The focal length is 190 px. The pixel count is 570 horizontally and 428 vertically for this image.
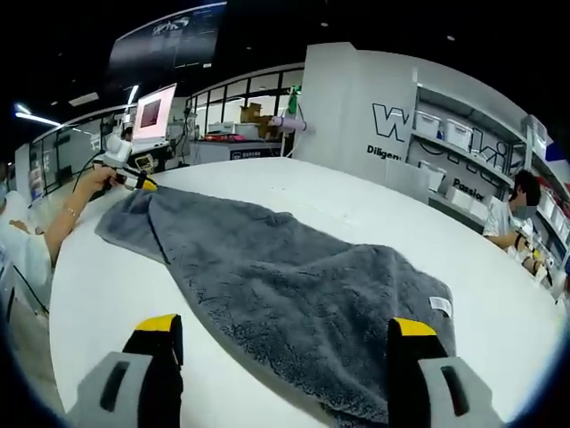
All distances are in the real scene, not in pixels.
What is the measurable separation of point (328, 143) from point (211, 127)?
178.9 centimetres

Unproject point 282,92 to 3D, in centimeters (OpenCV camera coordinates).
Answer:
(-5.9, -271.6, 302.6)

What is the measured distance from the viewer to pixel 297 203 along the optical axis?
1.492 feet

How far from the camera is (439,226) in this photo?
48.1cm

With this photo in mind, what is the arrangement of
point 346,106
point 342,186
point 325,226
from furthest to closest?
point 346,106 > point 342,186 > point 325,226

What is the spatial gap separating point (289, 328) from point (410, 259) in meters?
0.272

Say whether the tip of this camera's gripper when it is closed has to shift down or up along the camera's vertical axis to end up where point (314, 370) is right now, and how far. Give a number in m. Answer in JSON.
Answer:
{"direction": "down", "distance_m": 0.057}

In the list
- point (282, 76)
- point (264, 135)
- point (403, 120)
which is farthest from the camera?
point (282, 76)

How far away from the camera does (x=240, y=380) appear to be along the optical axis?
0.112 m

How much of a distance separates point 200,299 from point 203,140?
2671 mm

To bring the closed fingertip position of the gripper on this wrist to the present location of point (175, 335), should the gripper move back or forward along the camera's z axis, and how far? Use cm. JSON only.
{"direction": "back", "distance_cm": 5.5}

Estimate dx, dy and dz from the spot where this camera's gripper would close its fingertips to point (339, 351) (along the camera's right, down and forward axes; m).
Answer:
(0.037, 0.056, 0.010)

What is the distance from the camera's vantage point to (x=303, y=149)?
2759 millimetres

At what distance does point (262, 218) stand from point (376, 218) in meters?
0.302

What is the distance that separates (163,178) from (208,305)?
589 millimetres

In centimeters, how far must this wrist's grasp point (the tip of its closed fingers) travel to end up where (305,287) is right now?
6.8

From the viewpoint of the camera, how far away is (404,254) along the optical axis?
0.309 metres

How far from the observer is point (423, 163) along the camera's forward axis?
1553mm

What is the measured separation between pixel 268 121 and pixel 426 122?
6.875 feet

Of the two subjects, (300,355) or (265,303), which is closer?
(300,355)

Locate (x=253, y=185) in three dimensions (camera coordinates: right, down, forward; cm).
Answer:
(-9.8, -13.1, 55.1)

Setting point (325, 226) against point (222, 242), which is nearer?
point (222, 242)

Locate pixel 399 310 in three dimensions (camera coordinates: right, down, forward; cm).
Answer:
(13.6, 9.8, 17.8)

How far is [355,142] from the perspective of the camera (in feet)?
7.358

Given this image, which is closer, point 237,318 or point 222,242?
point 237,318

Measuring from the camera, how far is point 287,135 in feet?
8.068

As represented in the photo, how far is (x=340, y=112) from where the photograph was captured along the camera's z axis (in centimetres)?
222.3
